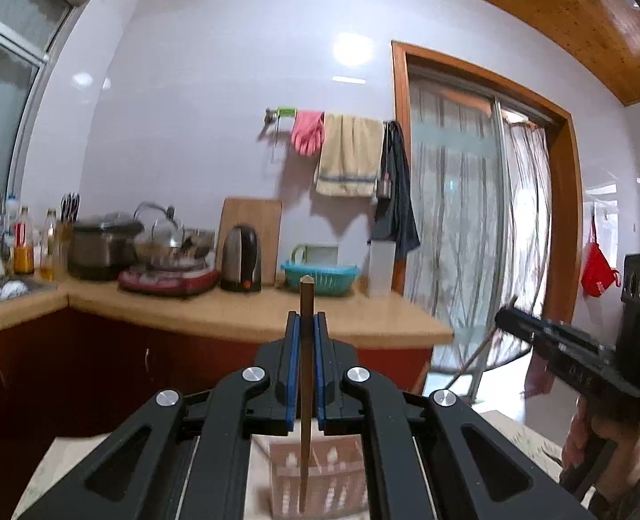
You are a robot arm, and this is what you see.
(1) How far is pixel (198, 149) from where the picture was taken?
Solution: 111.2 cm
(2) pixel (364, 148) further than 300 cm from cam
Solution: no
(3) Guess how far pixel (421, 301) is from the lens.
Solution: 144.3 cm
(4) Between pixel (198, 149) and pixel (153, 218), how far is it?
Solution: 38.5 cm
